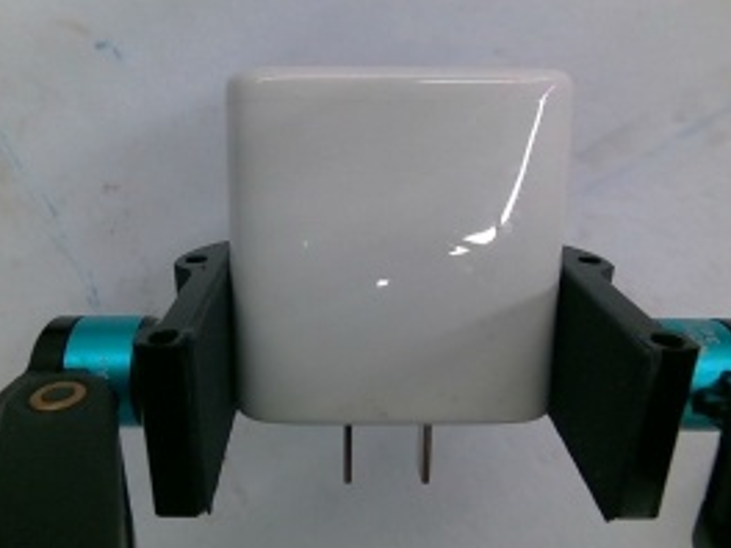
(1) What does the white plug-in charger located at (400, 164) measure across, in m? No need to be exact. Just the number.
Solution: 0.05
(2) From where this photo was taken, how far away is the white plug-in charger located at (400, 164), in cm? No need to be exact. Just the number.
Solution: 9
